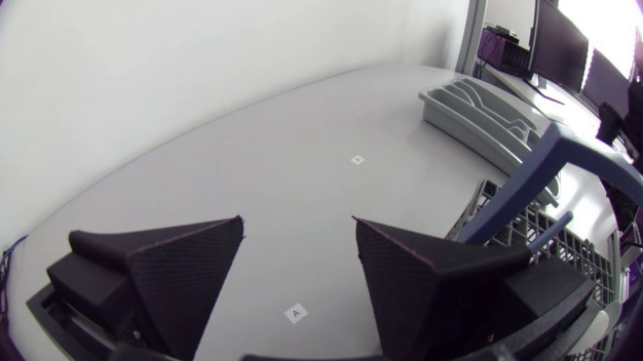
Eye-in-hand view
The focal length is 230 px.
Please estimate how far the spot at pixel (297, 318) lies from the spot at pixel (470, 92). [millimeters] about 613 mm
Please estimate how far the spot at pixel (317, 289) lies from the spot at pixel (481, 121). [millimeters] about 441 mm
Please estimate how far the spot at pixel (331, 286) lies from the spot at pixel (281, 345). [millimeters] about 77 mm
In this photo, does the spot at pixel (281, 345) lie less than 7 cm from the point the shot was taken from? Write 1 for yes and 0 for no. 0
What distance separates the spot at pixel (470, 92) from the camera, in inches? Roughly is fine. about 19 in
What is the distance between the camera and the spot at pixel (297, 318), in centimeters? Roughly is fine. about 19 cm
